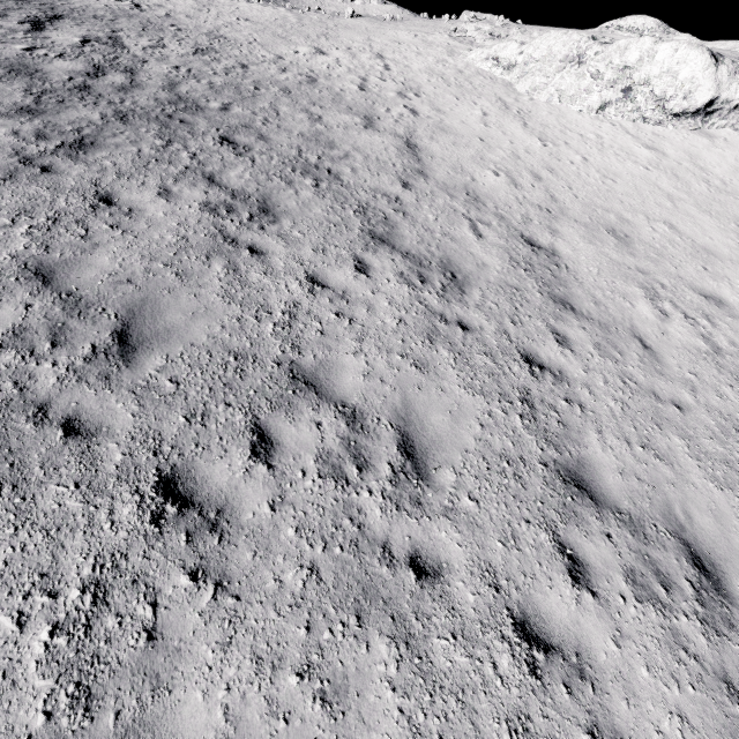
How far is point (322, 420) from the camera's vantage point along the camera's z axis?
4.97m

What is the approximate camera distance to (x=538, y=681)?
3719 millimetres

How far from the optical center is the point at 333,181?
365 inches

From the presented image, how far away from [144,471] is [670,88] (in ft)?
67.6

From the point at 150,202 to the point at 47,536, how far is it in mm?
5998

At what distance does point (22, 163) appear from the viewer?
680 cm

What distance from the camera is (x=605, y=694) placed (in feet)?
12.4

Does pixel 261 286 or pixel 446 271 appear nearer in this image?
pixel 261 286

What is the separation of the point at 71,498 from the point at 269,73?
17.0 m

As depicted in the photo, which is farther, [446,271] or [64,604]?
[446,271]

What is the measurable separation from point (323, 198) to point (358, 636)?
8.35 metres

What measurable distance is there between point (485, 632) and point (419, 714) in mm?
994

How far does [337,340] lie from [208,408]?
2196 mm

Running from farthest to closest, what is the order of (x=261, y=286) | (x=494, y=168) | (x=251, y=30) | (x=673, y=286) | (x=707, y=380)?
(x=251, y=30) > (x=494, y=168) > (x=673, y=286) > (x=707, y=380) > (x=261, y=286)

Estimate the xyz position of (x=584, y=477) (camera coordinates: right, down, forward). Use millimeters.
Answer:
(3128, 1568, 5367)

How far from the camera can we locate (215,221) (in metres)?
7.12

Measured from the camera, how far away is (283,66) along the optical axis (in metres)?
15.7

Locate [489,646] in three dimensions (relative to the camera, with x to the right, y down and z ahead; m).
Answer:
(1.23, 2.85, 3.80)

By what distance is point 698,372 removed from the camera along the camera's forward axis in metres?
7.33

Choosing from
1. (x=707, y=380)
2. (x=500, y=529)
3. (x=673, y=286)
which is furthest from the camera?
(x=673, y=286)

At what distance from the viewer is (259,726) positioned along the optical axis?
3.04m

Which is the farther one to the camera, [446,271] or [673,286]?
[673,286]

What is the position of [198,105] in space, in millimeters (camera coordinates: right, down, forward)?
(-4934, -7592, 10633)
